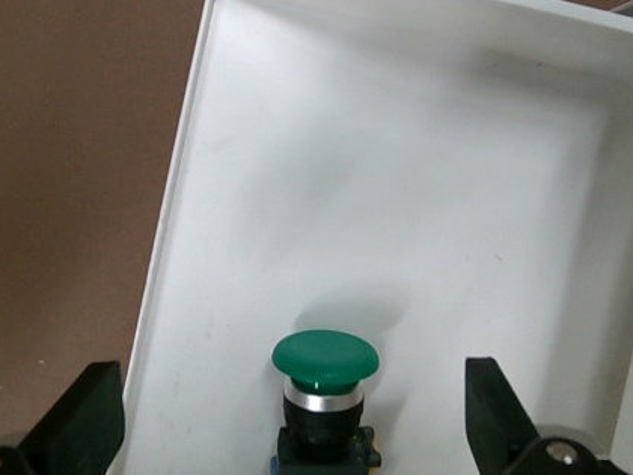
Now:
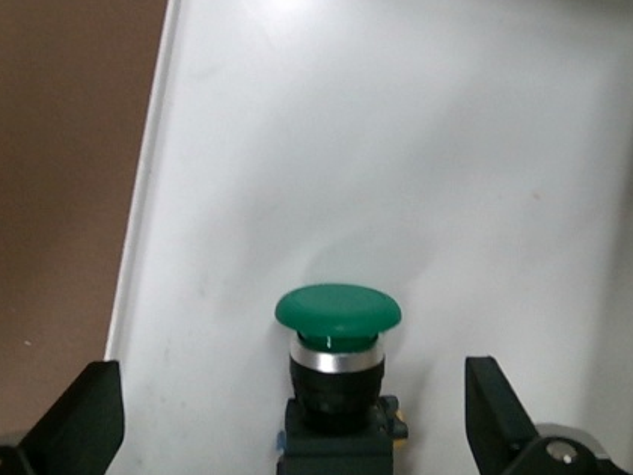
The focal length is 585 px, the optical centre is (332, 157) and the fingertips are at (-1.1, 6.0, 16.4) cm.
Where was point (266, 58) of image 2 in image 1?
[270, 133]
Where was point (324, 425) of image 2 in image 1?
[311, 454]
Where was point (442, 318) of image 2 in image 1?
[413, 363]
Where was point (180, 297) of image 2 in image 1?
[189, 338]
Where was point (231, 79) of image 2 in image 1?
[239, 150]
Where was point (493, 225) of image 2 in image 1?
[461, 283]
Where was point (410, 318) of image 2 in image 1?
[386, 363]
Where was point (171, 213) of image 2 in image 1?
[183, 266]
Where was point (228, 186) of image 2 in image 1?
[234, 243]
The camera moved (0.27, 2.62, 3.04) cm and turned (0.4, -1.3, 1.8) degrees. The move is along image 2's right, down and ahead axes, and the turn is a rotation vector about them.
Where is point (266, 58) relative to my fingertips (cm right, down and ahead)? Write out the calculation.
In image 1: (270, 133)
Lens distortion: small
Corrected for the turn = (270, 133) rotated by (-0.4, 1.3, -1.8) degrees = (283, 139)
Shift in y = 139 − 58 = 81 px
Pixels from centre = 139 − 157 = -18 px
Depth = (focal length × move down − pixels from centre × move ahead) ÷ shift = (585 × 2.62 − (-18) × 3.04) ÷ 81 = (1532.7 − (-54.72)) ÷ 81 = 1587.42 ÷ 81 = 19.6 cm
Right of the camera = (x − centre x) × depth ÷ focal length = (266 − 332) × 19.6 ÷ 585 = -2.2 cm
Down from the camera = (y − centre y) × depth ÷ focal length = (58 − 157) × 19.6 ÷ 585 = -3.3 cm
From the fingertips = (right, down, depth) − fingertips = (-2.2, -3.3, 19.6) − (-1.1, 6.0, 16.4) = (-1.1, -9.3, 3.2) cm
Between the fingers? no
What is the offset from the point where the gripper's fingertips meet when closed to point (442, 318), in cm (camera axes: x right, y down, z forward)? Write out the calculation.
In image 1: (413, 363)
Lens distortion: small
Corrected for the turn = (413, 363) rotated by (-0.4, 1.3, -1.8) degrees = (433, 365)
Shift in y = 365 − 318 = 47 px
Pixels from centre = 365 − 157 = 208 px
Depth = (focal length × move down − pixels from centre × move ahead) ÷ shift = (585 × 2.62 − 208 × 3.04) ÷ 47 = (1532.7 − 632.32) ÷ 47 = 900.38 ÷ 47 = 19.2 cm
Right of the camera = (x − centre x) × depth ÷ focal length = (442 − 332) × 19.2 ÷ 585 = 3.6 cm
Down from the camera = (y − centre y) × depth ÷ focal length = (318 − 157) × 19.2 ÷ 585 = 5.3 cm
From the fingertips = (right, down, depth) − fingertips = (3.6, 5.3, 19.2) − (-1.1, 6.0, 16.4) = (4.7, -0.7, 2.8) cm
Between the fingers? no
